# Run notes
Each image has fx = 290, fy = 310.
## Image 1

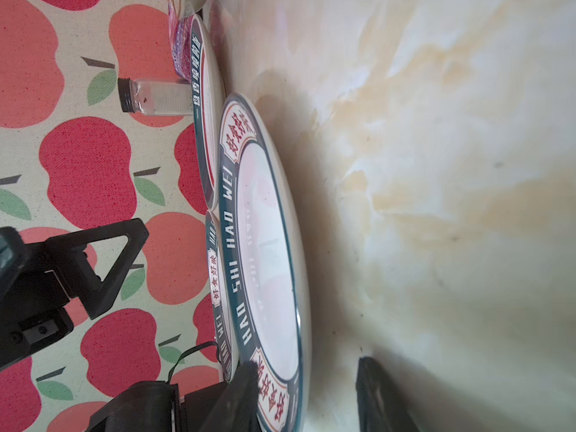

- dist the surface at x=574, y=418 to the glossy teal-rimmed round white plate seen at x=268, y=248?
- roughly 14.8 centimetres
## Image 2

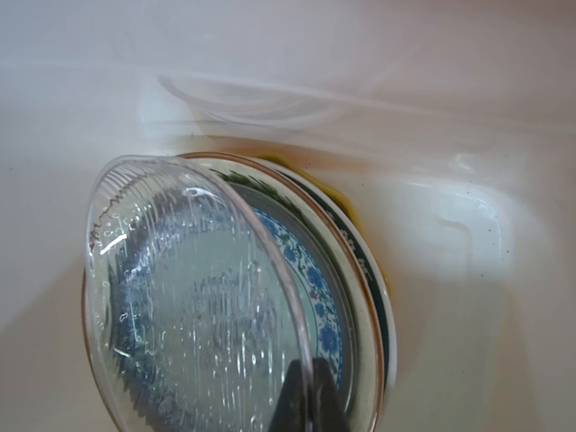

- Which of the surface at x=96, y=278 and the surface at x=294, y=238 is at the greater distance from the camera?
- the surface at x=96, y=278
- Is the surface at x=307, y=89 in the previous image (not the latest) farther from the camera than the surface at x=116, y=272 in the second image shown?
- no
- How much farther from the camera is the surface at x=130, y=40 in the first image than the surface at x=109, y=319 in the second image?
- 34.5 centimetres
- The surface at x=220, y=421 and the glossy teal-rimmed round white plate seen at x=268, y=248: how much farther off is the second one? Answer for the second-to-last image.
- roughly 11.1 centimetres
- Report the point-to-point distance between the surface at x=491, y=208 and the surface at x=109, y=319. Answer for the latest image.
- roughly 22.3 centimetres
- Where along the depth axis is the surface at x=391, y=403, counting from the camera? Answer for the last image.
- roughly 18.7 centimetres
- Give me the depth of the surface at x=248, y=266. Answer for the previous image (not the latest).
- roughly 22.2 centimetres
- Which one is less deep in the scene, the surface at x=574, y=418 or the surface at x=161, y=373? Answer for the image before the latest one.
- the surface at x=574, y=418
